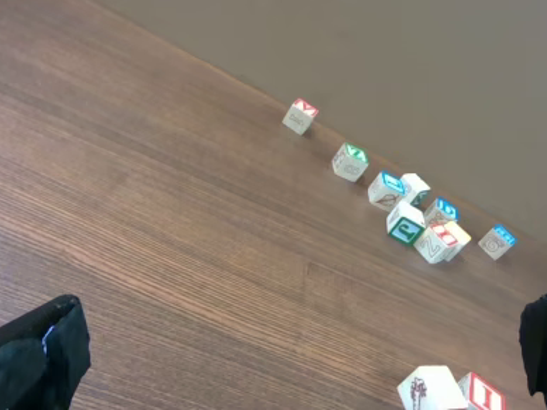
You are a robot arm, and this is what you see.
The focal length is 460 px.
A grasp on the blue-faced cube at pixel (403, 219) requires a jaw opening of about 3.7 centimetres.
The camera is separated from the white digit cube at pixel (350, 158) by 53.7 centimetres.
